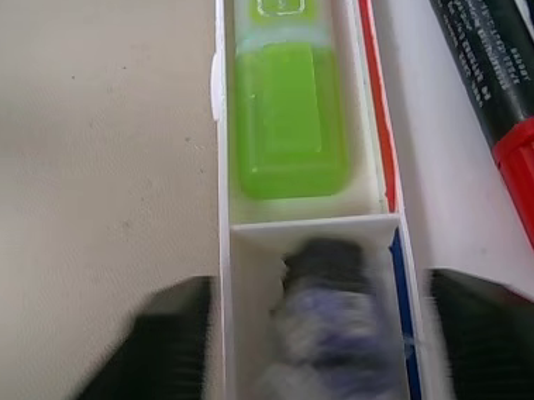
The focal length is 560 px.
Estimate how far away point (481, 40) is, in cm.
13.4
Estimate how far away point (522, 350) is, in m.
0.07
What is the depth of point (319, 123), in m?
0.13
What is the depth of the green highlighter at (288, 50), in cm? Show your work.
Physical size ≈ 2.5 cm
Opposite edges: (235, 52), (334, 49)
Apparent size = √((334 - 235)² + (52 - 49)²) = 99 px
Depth = focal length × physical size / apparent size = 560 × 2.5 / 99 = 14.1 cm
